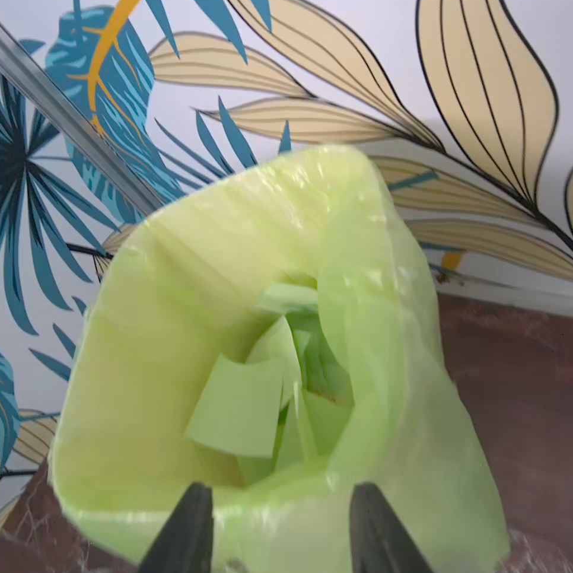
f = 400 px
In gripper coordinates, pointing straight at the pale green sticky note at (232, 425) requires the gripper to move down.
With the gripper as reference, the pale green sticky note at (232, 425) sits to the left.
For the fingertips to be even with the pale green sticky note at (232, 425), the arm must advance 18 centimetres.
